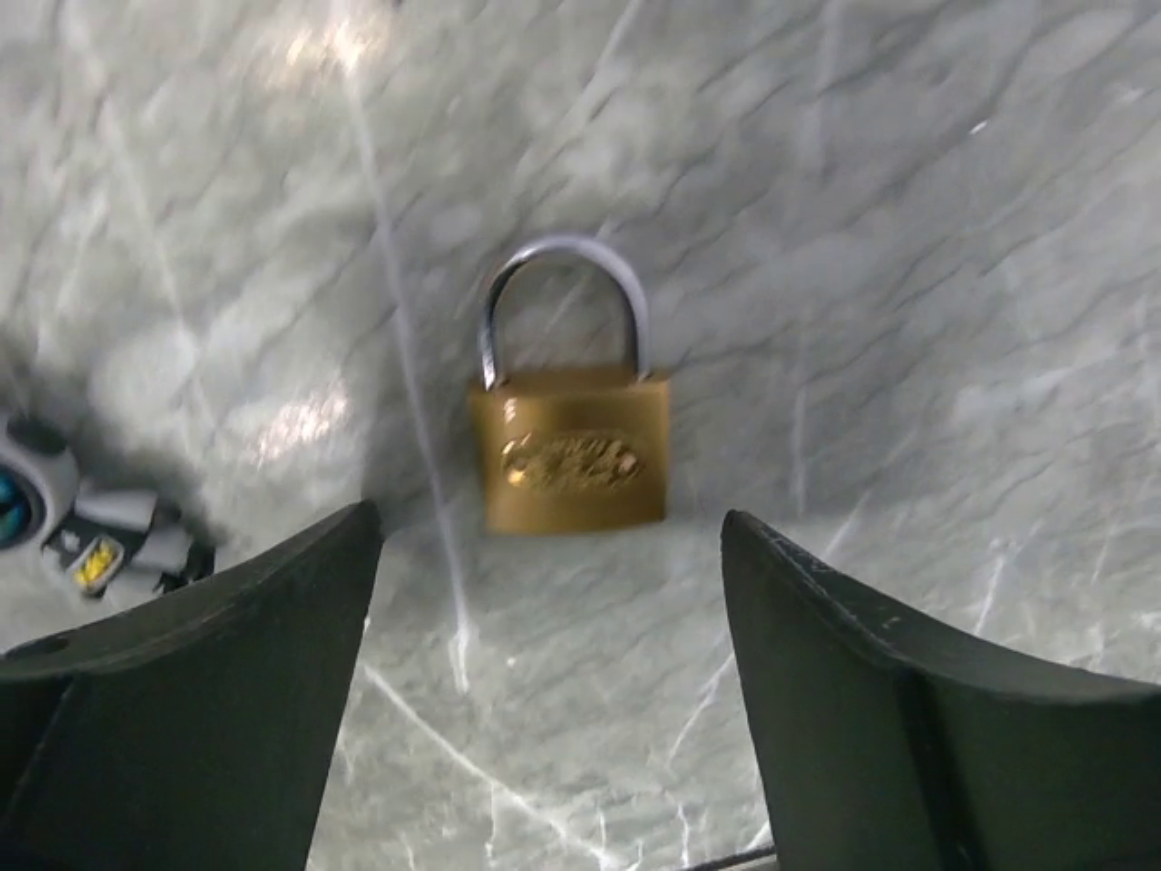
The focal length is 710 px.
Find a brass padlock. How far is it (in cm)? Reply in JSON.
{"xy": [574, 440], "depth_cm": 12.9}
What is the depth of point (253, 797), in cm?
9.4
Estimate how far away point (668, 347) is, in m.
0.135
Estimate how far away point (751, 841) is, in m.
0.217
